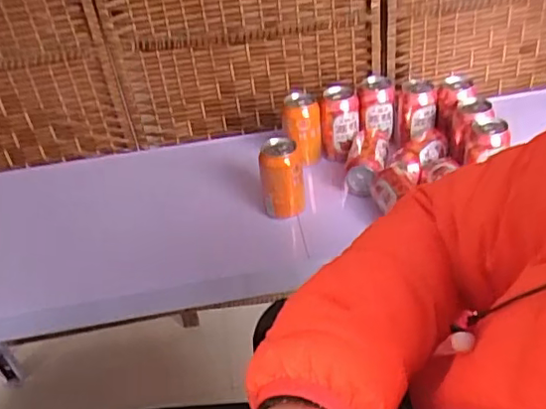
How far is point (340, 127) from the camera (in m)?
1.004
